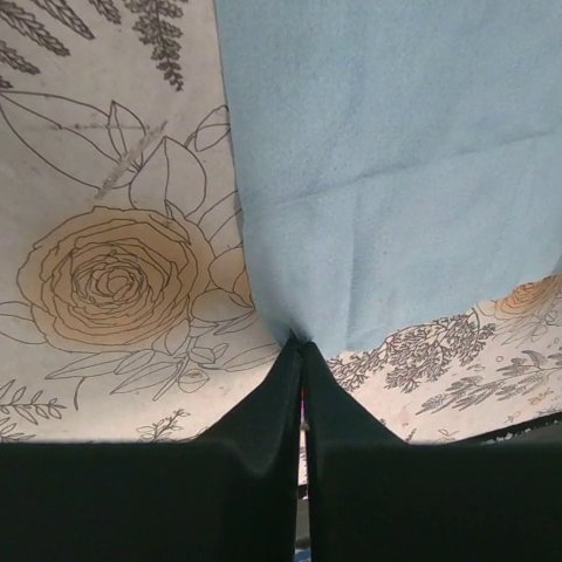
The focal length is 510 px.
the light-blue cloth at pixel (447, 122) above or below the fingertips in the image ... above
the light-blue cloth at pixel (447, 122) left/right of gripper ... right
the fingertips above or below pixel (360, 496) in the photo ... above
